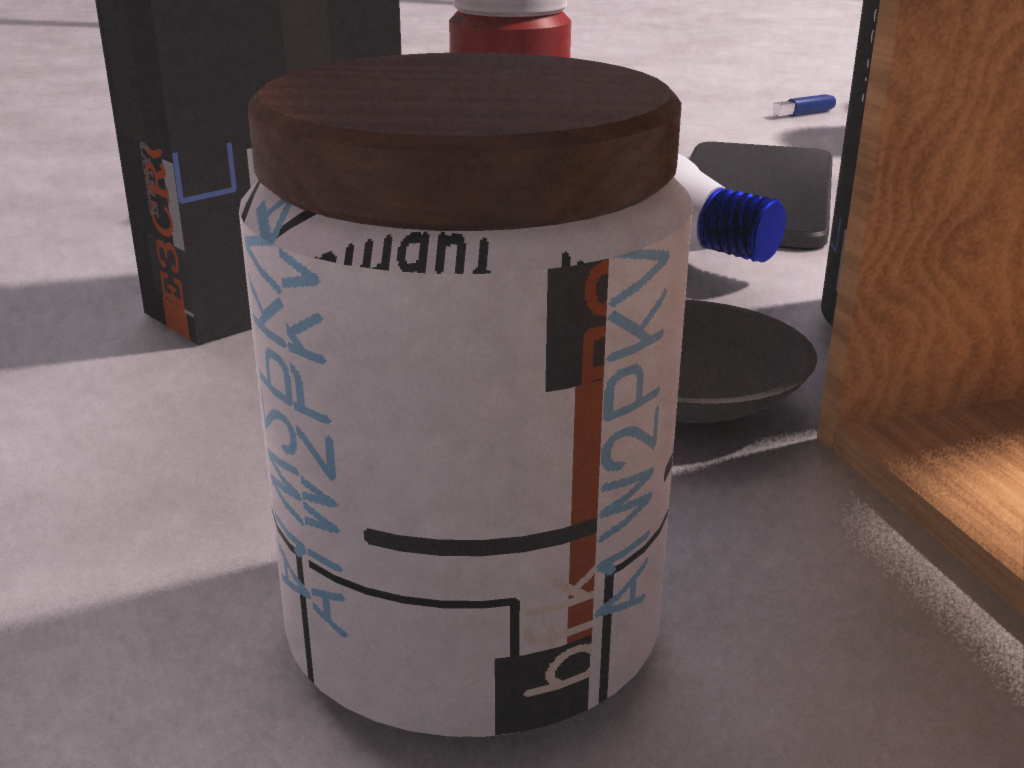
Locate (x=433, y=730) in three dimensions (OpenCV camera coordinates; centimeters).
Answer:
(-1.5, 6.6, 20.9)

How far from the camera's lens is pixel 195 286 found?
377mm

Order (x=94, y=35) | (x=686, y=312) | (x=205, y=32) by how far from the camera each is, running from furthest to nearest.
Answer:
(x=94, y=35) > (x=686, y=312) > (x=205, y=32)

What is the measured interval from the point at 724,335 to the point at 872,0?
0.379ft

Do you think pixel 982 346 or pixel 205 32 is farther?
pixel 205 32

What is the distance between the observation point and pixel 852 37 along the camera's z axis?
1.011 m

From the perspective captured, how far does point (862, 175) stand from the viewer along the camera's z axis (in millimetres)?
289

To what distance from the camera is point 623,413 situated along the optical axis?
190 millimetres

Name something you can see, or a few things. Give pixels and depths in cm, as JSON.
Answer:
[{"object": "jar", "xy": [468, 377], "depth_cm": 17.5}]

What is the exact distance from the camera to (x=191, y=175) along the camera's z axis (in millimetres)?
362

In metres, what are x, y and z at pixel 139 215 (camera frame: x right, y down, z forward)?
(-0.132, -0.060, 0.387)

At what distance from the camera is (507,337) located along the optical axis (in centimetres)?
17.3

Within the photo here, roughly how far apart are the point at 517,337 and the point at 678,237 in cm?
3.6

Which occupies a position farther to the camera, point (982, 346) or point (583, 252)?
point (982, 346)

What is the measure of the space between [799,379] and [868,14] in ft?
0.399

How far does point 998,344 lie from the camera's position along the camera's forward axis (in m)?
0.322

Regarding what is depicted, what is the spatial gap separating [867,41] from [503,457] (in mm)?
236

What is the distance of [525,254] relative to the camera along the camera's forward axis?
6.68 inches
